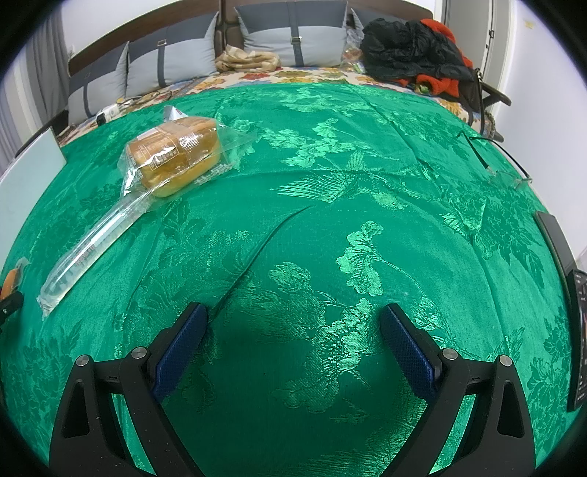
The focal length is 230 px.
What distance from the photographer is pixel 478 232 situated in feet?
0.471

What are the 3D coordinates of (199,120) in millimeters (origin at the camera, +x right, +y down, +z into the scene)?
(-78, -104, 161)

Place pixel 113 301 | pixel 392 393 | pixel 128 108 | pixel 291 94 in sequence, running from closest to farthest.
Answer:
1. pixel 392 393
2. pixel 113 301
3. pixel 291 94
4. pixel 128 108

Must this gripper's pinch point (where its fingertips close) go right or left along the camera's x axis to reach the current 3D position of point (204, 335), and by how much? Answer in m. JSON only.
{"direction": "left", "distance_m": 0.047}

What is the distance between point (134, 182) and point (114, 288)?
0.075 metres

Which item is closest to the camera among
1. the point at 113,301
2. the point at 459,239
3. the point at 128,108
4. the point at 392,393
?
the point at 392,393

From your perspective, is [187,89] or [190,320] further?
[187,89]

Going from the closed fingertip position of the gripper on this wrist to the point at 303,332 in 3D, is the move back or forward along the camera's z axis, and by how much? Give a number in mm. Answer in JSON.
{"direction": "back", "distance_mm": 20}

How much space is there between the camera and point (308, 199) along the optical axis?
16.6 cm

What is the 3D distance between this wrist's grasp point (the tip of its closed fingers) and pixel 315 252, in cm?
3.5

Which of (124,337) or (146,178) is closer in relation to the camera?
(124,337)

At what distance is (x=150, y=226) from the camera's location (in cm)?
15.3

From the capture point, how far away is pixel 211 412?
0.273 feet

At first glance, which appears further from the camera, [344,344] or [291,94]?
[291,94]

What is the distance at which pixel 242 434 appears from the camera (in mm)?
77

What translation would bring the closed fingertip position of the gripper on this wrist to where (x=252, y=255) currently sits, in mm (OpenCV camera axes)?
(-24, -29, 8)

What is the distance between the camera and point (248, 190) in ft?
0.565

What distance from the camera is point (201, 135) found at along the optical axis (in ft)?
0.497

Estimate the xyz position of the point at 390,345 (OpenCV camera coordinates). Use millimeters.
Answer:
(48, 49, 94)

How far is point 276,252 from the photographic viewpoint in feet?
0.452

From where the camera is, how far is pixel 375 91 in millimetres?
373

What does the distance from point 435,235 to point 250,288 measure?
135mm

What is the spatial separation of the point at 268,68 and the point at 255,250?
1024 mm

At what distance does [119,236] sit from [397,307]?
0.205m

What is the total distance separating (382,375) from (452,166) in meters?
0.237

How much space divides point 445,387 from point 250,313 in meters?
0.098

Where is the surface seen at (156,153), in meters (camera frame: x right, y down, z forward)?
(-0.096, -0.064, 0.132)
